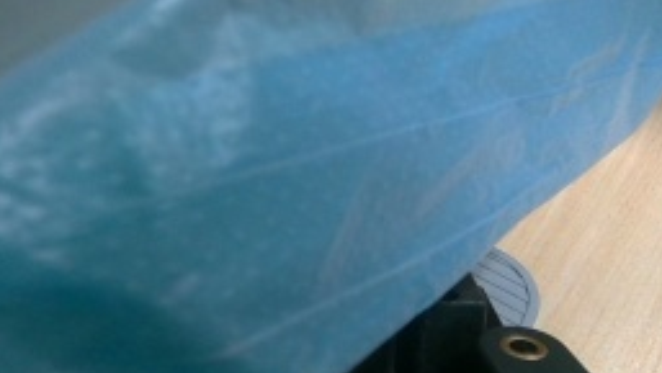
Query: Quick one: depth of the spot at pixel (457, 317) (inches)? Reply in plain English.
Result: The distance between the lens and the spot at pixel (457, 317) is 2.9 in.
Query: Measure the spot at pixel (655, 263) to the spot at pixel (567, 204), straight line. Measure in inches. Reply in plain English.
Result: Measured point to point, the spot at pixel (655, 263) and the spot at pixel (567, 204) are 1.1 in apart.
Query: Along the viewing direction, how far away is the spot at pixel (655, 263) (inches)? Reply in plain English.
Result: From where the picture was taken, the spot at pixel (655, 263) is about 5.9 in away.
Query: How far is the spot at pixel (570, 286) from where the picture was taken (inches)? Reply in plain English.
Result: The estimated depth of the spot at pixel (570, 286) from the camera is 5.7 in.
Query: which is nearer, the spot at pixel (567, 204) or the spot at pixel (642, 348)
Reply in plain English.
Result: Of the spot at pixel (567, 204) and the spot at pixel (642, 348), the shallower in depth is the spot at pixel (642, 348).
